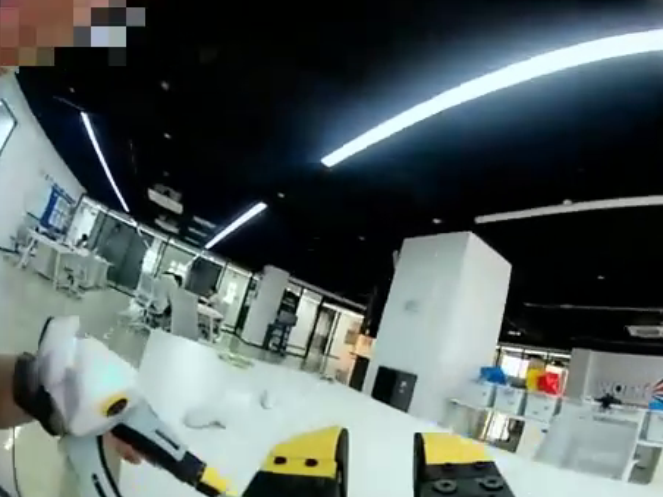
**Question:** For this image, is the white pillar at (440,323) less than 1 metre away from the camera? Return a boolean.
**Answer:** False

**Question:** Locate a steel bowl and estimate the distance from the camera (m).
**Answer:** I'd need a view that shows the steel bowl, and this one doesn't.

